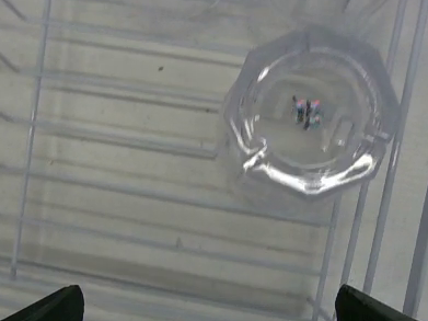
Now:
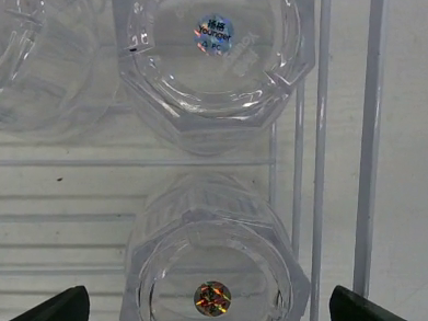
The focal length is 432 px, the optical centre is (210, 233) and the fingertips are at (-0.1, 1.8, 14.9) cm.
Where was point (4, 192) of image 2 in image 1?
[109, 73]
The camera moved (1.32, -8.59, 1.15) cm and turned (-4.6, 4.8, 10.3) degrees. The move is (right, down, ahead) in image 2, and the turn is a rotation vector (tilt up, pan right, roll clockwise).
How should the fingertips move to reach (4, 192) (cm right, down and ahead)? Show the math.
In image 1: (109, 73)
Lens distortion: small
Corrected for the turn = (109, 73) rotated by (4.6, -4.8, -10.3) degrees = (34, 53)
Shift in y = 53 − 192 = -139 px
Pixels from centre = 53 − 233 = -180 px
Depth = (focal length × move down − pixels from centre × move ahead) / shift = (432 × (-8.59) − (-180) × 1.15) / (-139) = (-3710.88 − (-207)) / (-139) = -3503.88 / (-139) = 25.2 cm
Right of the camera = (x − centre x) × depth / focal length = (4 − 210) × 25.2 / 432 = -12.0 cm
Down from the camera = (y − centre y) × depth / focal length = (192 − 233) × 25.2 / 432 = -2.4 cm
From the fingertips = (right, down, depth) − fingertips = (-12.0, -2.4, 25.2) − (-0.1, 1.8, 14.9) = (-11.9, -4.2, 10.3) cm
Would closing now pinch that exact spot? no
